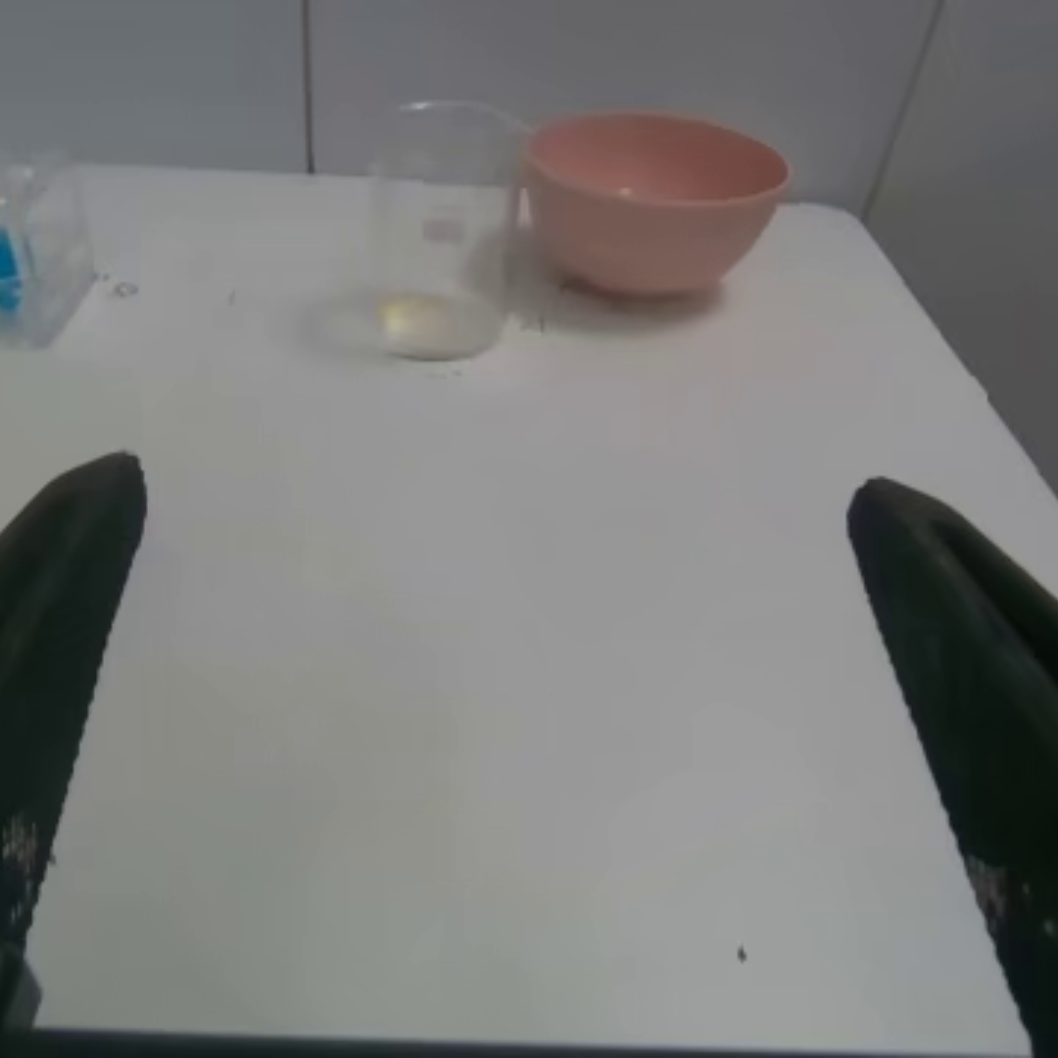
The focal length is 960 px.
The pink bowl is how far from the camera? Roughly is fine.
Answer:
0.48 metres.
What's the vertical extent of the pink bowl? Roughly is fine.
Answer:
0.07 metres.
